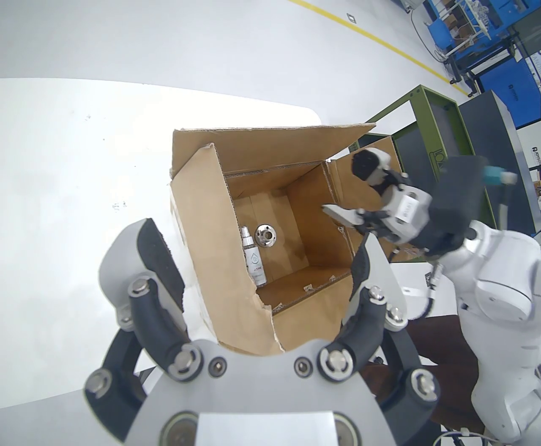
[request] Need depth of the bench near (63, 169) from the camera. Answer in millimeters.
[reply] 355 mm
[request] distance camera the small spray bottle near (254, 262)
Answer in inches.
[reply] 18 in
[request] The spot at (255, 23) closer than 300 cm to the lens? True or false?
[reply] true
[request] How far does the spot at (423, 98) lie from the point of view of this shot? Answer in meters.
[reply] 0.73 m
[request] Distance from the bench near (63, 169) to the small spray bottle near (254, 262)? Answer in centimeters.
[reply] 41 cm
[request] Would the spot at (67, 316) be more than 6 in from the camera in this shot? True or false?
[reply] true
